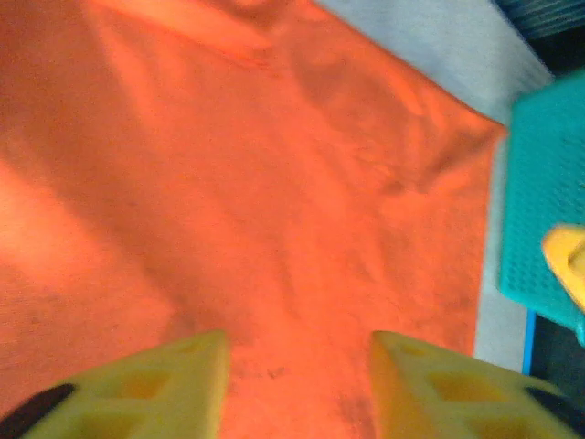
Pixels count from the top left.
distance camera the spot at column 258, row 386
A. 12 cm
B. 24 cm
B. 24 cm
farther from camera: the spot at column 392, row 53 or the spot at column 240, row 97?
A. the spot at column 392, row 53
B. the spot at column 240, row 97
A. the spot at column 392, row 53
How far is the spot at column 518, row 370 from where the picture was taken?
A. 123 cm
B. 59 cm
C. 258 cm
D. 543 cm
B. 59 cm
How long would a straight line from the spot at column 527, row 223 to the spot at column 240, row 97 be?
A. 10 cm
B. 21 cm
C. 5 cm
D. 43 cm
D. 43 cm
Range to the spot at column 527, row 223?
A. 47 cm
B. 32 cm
A. 47 cm
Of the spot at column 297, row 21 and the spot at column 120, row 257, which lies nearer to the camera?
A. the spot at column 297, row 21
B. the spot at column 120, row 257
B. the spot at column 120, row 257
